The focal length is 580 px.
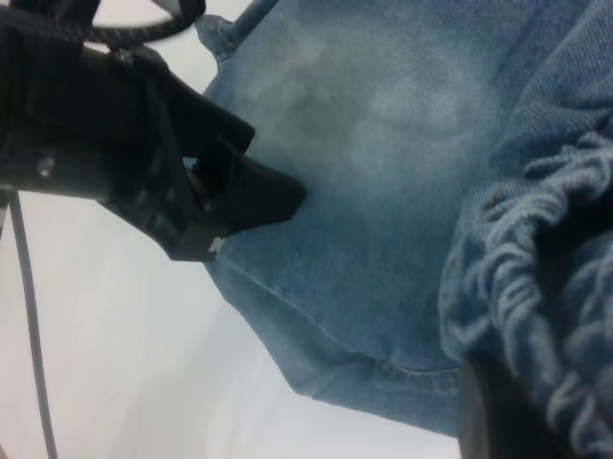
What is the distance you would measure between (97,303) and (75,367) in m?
0.070

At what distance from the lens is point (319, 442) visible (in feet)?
1.152

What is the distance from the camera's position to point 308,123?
1.092 ft

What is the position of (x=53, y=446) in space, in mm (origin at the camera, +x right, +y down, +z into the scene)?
(-247, 210, 584)

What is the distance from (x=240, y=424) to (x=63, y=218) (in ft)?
1.104

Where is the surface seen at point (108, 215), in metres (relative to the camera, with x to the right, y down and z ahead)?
(-0.183, -0.019, 0.556)

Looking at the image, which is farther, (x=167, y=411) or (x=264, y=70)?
(x=167, y=411)

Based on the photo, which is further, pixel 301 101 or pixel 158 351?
pixel 158 351

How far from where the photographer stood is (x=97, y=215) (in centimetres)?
57.0

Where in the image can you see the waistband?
(536, 259)

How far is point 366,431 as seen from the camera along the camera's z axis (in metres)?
0.322

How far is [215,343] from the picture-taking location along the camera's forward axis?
1.420 feet

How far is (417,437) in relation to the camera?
0.979ft

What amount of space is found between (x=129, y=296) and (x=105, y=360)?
66 millimetres

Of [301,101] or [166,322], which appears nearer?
[301,101]

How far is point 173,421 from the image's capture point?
1.506 feet

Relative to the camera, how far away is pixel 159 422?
472 mm

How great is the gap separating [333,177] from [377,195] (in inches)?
1.31
